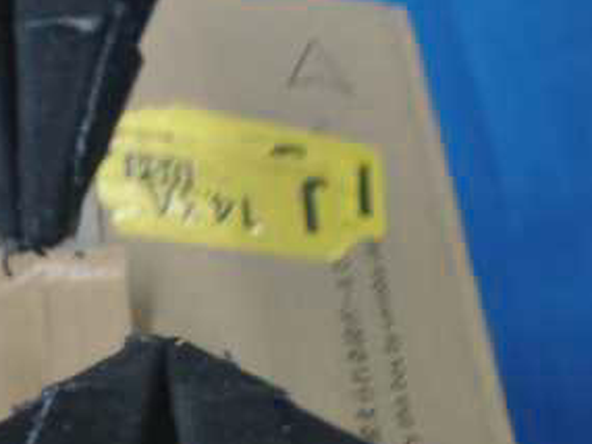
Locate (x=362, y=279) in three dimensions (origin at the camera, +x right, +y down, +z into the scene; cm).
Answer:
(1.3, 1.2, 27.5)

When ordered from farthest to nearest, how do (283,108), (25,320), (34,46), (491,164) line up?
(491,164)
(283,108)
(25,320)
(34,46)

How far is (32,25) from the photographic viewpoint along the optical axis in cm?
14.6

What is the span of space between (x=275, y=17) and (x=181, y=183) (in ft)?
0.20

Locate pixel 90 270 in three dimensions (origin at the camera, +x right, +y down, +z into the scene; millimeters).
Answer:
(-39, 9, 253)

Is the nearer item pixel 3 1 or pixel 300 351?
pixel 3 1

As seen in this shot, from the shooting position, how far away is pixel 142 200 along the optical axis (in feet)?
0.89

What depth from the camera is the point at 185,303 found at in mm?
259

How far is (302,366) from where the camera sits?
257 millimetres

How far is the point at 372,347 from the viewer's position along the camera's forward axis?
265 mm

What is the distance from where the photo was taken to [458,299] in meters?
0.28

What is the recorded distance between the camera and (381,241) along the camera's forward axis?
0.28 meters

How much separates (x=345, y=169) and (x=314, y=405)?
6.2cm

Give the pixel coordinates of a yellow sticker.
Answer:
(237, 183)

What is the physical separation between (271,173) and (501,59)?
213mm

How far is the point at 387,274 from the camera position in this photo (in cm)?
27.8

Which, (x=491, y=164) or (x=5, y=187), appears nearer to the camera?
(x=5, y=187)
